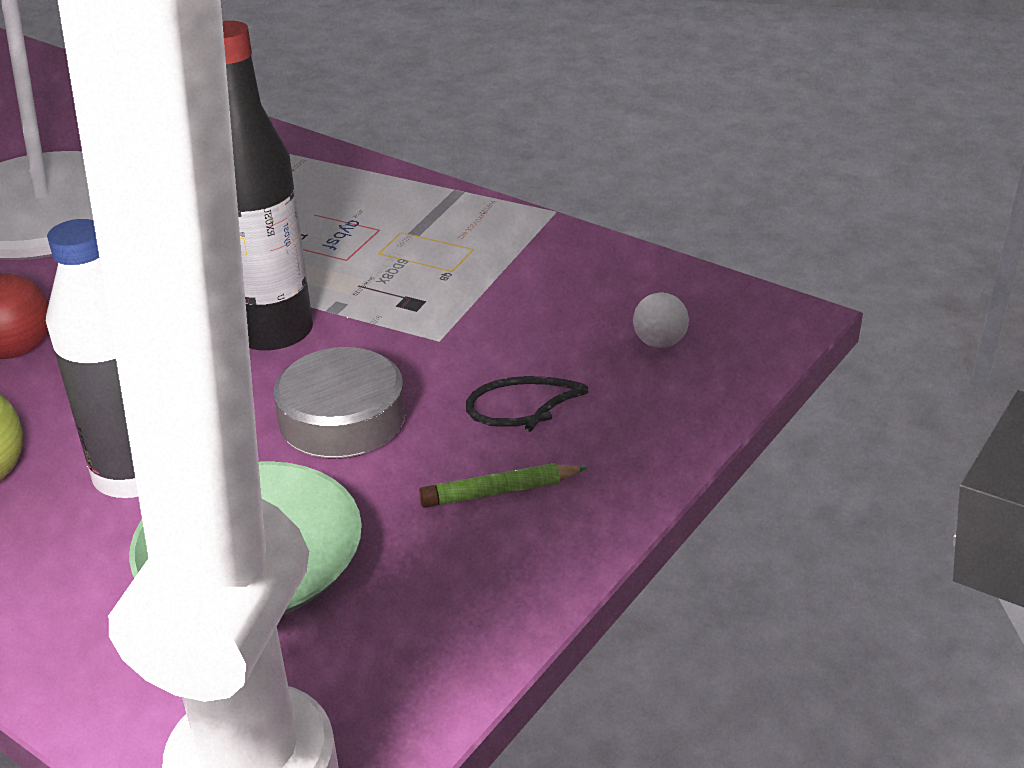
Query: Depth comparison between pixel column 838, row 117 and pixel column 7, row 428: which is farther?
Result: pixel column 838, row 117
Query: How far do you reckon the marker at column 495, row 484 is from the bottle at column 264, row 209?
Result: 25.1 centimeters
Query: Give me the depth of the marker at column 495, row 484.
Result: 79.8 centimeters
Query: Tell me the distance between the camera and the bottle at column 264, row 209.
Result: 87.1 centimeters
